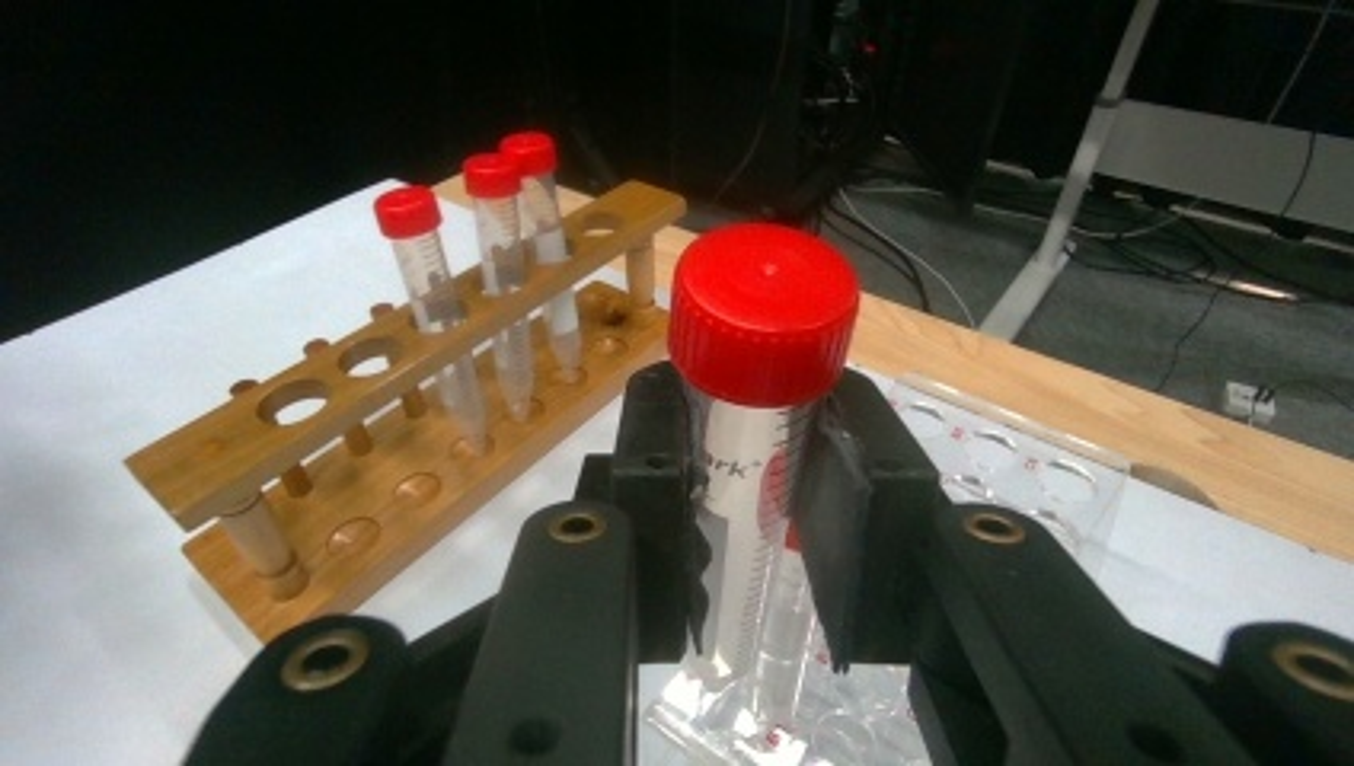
Is the red cap near (x=764, y=279) a place that the wooden tube rack near (x=320, y=499) reaches by moving closer to the camera or farther from the camera? Closer
right or left: where does the red cap near (x=764, y=279) have to go to get to the wooden tube rack near (x=320, y=499)? Left
Determine whether the wooden tube rack near (x=320, y=499) is down or up from the red cap near (x=764, y=279) in the image. Down
If the gripper fingers can only open to 3 cm, is the red cap near (x=764, y=279) narrow enough to fit between them? Yes or no? Yes
